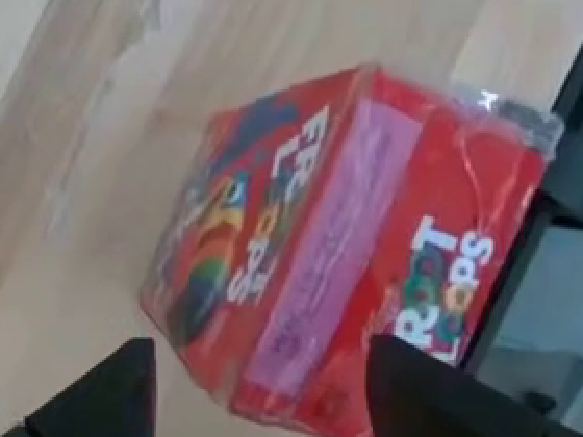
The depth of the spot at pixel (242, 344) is 12.5 centimetres.
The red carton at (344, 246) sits 12.5 centimetres from the camera.
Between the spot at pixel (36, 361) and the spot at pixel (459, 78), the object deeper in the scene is the spot at pixel (459, 78).
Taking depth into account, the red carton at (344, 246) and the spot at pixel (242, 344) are 2.6 centimetres apart.
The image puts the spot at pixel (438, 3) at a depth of 26.0 centimetres.
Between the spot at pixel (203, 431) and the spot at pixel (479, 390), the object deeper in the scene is the spot at pixel (203, 431).
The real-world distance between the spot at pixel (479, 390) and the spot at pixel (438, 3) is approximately 20.2 centimetres.
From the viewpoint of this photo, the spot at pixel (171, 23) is 23.3 centimetres away.
